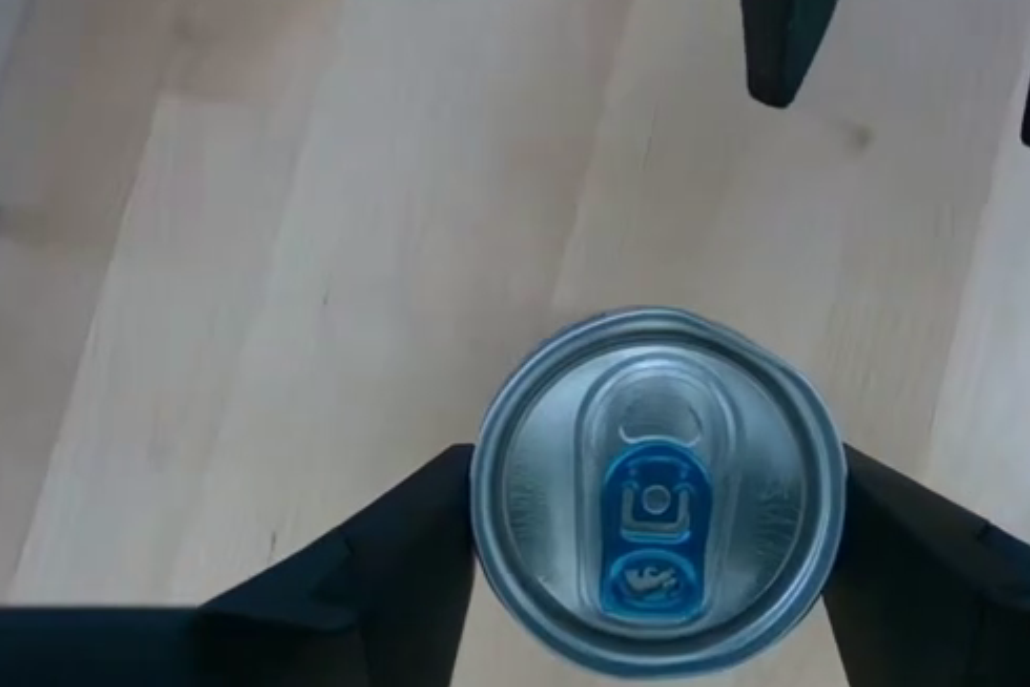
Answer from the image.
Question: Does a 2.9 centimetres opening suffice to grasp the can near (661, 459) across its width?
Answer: No.

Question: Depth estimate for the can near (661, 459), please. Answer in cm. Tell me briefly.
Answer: Approximately 8.8 centimetres.

